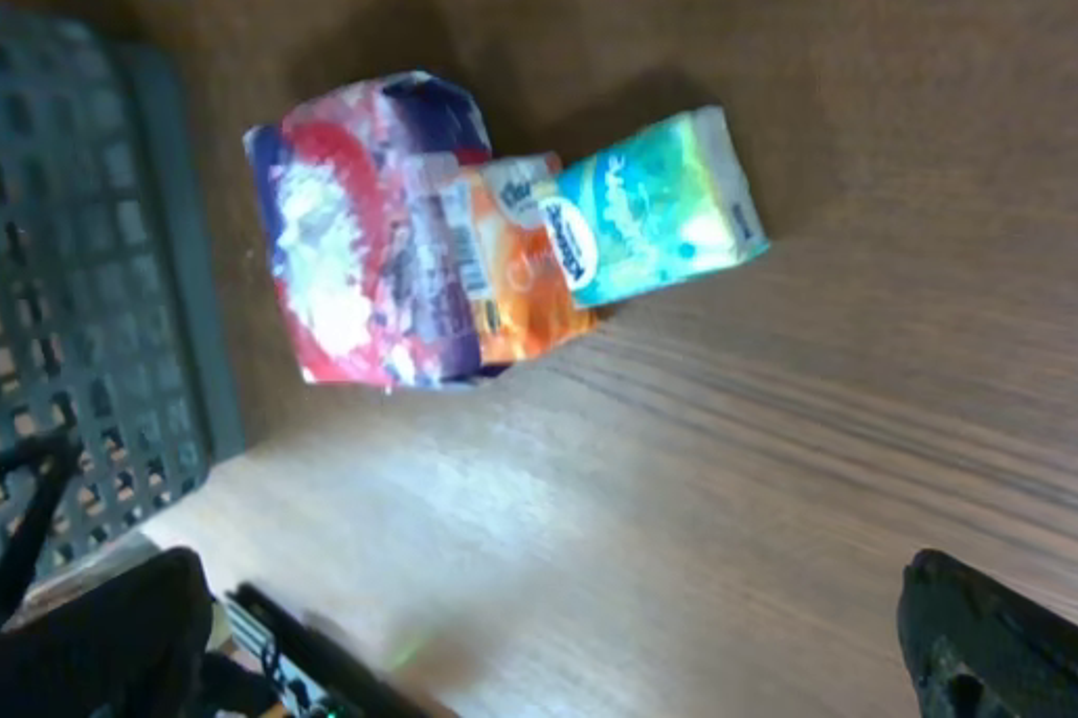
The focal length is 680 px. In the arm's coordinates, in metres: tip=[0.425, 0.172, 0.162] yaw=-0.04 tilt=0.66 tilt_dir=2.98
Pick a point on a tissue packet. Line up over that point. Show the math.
Tissue packet: at (373, 227)
Going straight down, the gripper lands at: (870, 301)
Offset right in the picture ≈ -0.185 m
Offset up in the picture ≈ 0.011 m
Picture right, in the arm's axes = (cos(yaw), sin(yaw)) = (cos(-0.04), sin(-0.04)) = (0.999, -0.040)
Picture up, in the arm's axes = (-sin(yaw), cos(yaw)) = (0.040, 0.999)
Move = offset right × picture right + offset up × picture up = -0.185 × (0.999, -0.040) + 0.011 × (0.040, 0.999) = (-0.184, 0.018) m
New position = tip + move = (0.425, 0.172) + (-0.184, 0.018) = (0.241, 0.190) m
Length of the move = √((-0.184)² + 0.018²) = 0.185 m
Lined up already (within 0.02 m)? 0.185 ≥ 0.02, so no
